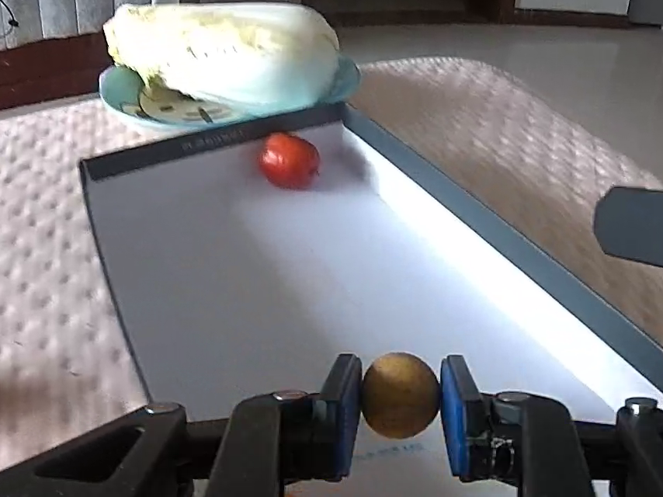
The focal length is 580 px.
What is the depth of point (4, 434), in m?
0.189
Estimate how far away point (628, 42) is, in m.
2.773
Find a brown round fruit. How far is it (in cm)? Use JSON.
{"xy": [400, 395], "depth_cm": 13.4}
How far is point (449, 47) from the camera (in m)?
2.302
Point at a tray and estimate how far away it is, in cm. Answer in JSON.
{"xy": [217, 290], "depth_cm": 27.2}
